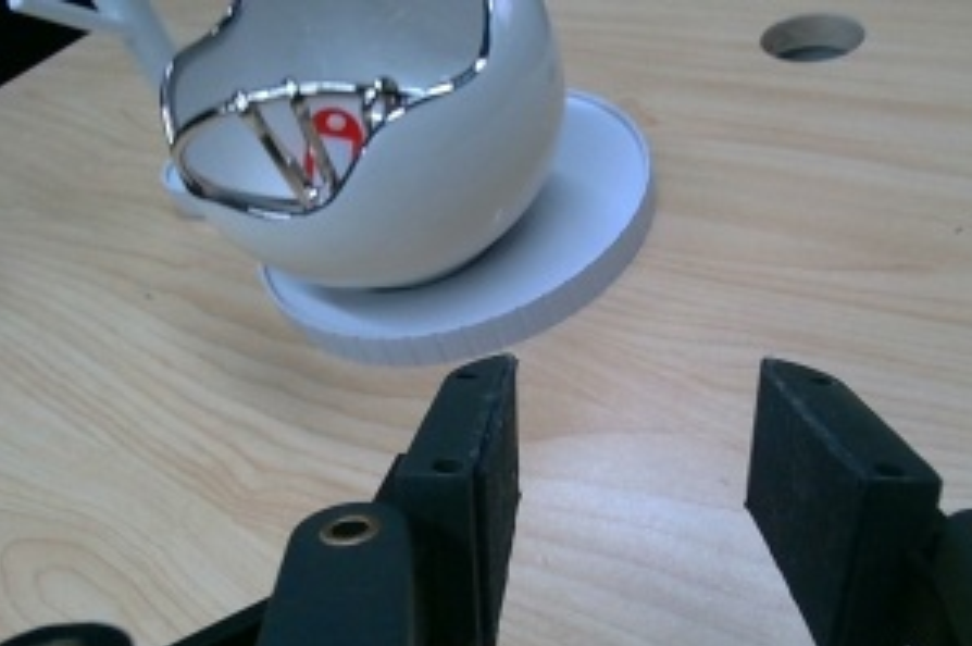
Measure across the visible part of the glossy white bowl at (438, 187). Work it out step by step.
Physical size ≈ 12.6 cm
Opposite edges: (174, 143), (552, 143)
Apparent size = 552 - 174 = 378 px
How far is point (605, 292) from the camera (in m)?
0.27
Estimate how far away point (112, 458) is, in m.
0.26
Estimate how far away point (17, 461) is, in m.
0.27
